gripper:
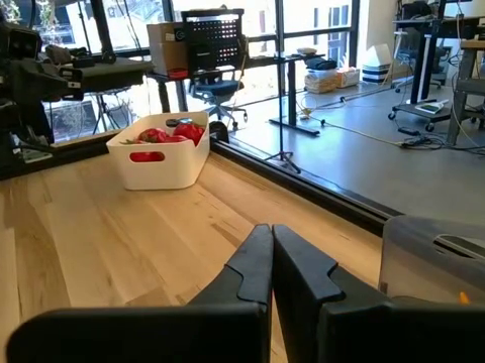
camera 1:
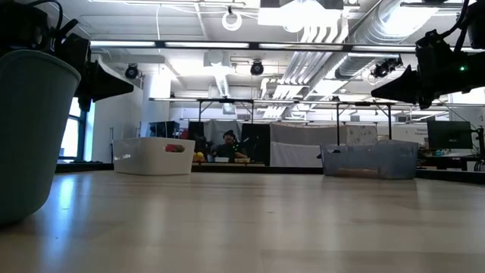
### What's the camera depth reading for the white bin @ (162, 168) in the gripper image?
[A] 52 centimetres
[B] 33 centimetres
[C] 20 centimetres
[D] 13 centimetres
[A] 52 centimetres

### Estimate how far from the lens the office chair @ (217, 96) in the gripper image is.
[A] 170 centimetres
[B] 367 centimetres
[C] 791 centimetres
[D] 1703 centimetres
[B] 367 centimetres

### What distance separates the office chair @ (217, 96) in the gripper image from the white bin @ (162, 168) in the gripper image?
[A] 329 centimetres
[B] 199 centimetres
[A] 329 centimetres

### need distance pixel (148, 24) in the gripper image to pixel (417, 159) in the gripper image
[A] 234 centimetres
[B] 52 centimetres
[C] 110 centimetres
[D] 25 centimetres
[A] 234 centimetres

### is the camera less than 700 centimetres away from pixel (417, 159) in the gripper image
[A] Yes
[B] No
[A] Yes

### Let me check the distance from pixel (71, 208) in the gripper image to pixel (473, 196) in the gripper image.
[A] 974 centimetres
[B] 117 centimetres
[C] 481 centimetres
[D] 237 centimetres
[D] 237 centimetres

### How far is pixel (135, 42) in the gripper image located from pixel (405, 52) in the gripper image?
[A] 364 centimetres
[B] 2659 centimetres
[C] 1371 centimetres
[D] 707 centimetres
[A] 364 centimetres

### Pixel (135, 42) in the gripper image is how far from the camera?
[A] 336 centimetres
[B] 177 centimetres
[A] 336 centimetres

